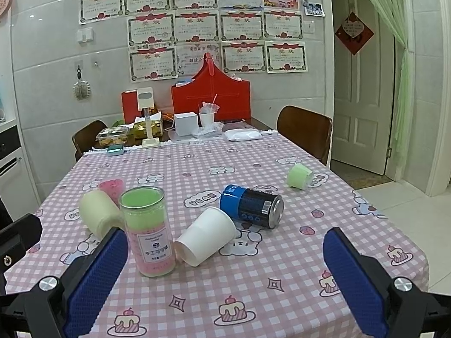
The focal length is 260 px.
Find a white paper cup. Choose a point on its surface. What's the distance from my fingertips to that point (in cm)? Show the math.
Where the fingertips would meet: pixel (226, 230), depth ≈ 12.9 cm
White paper cup: pixel (206, 235), depth ≈ 39.5 cm
Ahead = object depth − fingertip depth = 39.5 − 12.9 = 26.6 cm
Right of the fingertips ≈ -2.8 cm
Down from the fingertips ≈ 8.3 cm
Straight-line distance = √(ahead² + right² + down²) = √(26.6² + (-2.8)² + 8.3²) = 28.0 cm
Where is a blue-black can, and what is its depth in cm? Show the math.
Location: (252, 206)
Opposite edges: (219, 200), (282, 213)
Size in pixels = √((282 − 219)² + (213 − 200)²) = 64 px
Physical size ≈ 12.3 cm
Depth = focal length × physical size / size in pixels = 260 × 12.3 / 64 = 50.0 cm
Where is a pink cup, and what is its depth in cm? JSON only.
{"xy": [110, 188], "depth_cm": 53.3}
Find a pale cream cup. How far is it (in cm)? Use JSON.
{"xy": [99, 212], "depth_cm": 43.6}
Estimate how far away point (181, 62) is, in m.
1.440
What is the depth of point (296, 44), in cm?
153.0
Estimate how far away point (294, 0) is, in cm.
142.6
